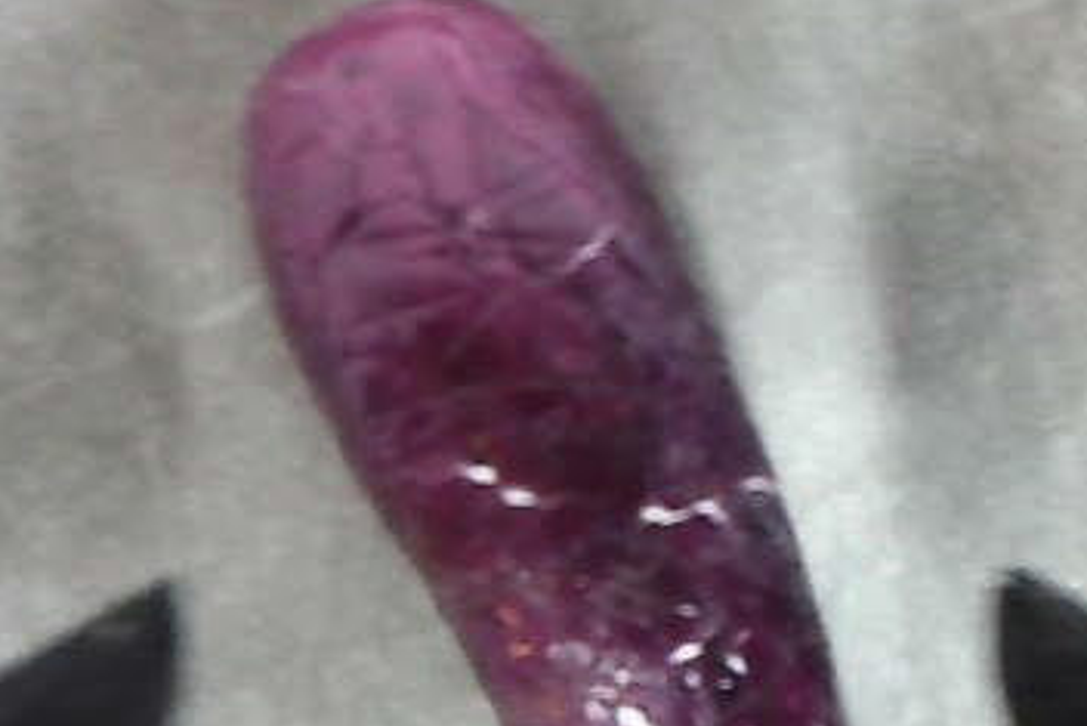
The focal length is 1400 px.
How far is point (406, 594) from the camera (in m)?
0.165
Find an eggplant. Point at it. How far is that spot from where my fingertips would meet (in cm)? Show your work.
Where the fingertips would meet: pixel (587, 621), depth ≈ 13.3 cm
Eggplant: pixel (507, 344), depth ≈ 12.8 cm
Ahead = object depth − fingertip depth = 12.8 − 13.3 = -0.5 cm
Right of the fingertips ≈ -0.7 cm
Down from the fingertips ≈ -2.6 cm
Distance = √(ahead² + right² + down²) = √((-0.5)² + (-0.7)² + (-2.6)²) = 2.7 cm
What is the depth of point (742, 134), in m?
0.167
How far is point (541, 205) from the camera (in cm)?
13.0
